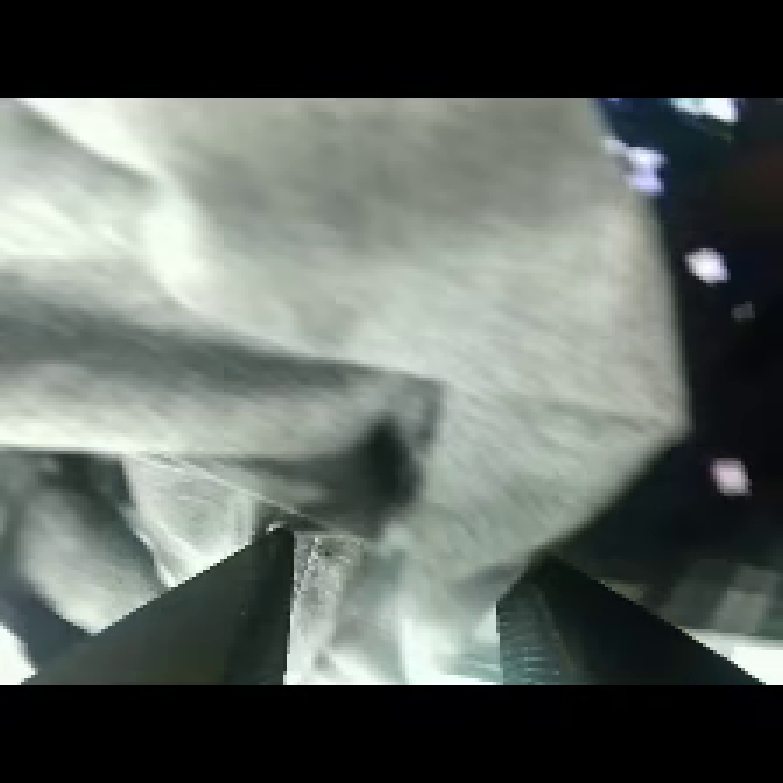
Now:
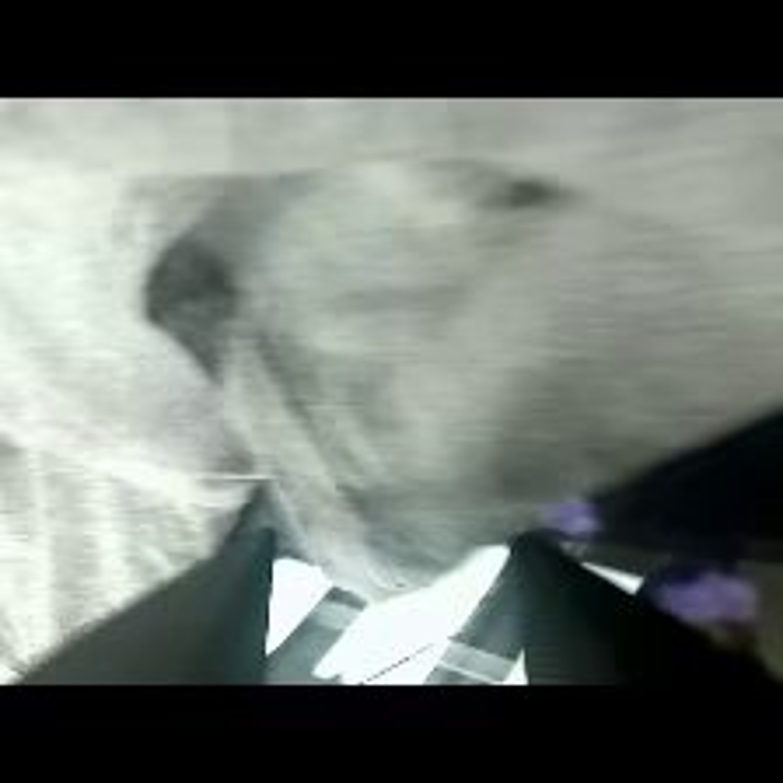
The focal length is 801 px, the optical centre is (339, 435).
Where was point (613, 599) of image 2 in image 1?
on the gripper
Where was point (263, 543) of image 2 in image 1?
on the gripper
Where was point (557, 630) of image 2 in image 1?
on the gripper
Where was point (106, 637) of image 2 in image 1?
on the gripper
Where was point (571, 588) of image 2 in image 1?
on the gripper
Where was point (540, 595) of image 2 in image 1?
on the gripper
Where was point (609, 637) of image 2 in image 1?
on the gripper
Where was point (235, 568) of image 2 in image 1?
on the gripper
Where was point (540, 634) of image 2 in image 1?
on the gripper
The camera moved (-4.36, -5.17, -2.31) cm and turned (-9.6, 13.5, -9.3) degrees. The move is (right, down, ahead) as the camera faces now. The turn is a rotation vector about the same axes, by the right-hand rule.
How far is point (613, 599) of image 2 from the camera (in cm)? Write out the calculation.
In image 1: it moves with the camera, so can't triangulate
Depth by eye ~ 12.8 cm
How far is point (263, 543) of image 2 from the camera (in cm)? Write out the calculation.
In image 1: it moves with the camera, so can't triangulate
Depth by eye ~ 15.5 cm
